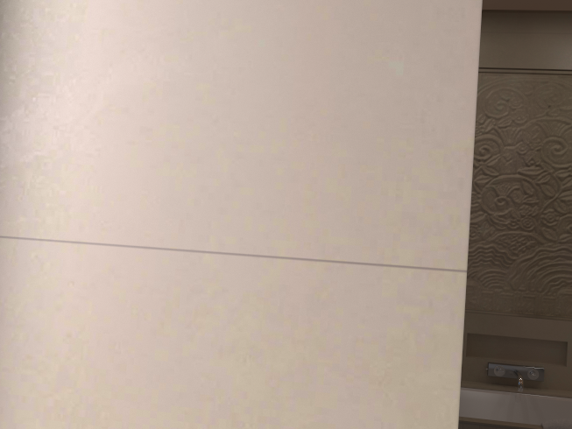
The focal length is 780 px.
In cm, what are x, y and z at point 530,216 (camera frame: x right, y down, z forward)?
(130, 1, 416)

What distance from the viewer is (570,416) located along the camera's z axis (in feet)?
12.7

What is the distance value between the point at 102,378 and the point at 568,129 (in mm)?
3921

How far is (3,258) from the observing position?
0.67m

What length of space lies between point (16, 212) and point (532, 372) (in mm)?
3767

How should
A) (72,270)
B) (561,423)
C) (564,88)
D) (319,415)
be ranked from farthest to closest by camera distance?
(564,88) > (561,423) > (72,270) > (319,415)

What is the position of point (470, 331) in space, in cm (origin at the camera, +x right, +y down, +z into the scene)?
(98, 62, 415)

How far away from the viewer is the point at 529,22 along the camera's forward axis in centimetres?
419

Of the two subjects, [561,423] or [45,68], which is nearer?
[45,68]

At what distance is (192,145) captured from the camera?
643 millimetres

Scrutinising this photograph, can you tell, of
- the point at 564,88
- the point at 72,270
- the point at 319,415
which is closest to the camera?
the point at 319,415

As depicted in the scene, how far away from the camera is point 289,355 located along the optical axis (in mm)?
620

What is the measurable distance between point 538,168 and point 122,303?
12.6 ft

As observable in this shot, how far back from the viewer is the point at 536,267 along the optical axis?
163 inches

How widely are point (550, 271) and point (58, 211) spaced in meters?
3.83

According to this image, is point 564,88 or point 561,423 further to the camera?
point 564,88

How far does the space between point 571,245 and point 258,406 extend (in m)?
3.81

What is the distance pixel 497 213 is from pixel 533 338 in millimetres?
680

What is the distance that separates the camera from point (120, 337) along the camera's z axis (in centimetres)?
64

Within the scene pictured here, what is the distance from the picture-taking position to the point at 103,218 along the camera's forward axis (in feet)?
2.14

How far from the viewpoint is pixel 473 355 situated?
4184mm

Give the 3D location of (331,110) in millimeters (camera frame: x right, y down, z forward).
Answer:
(37, -84, 624)
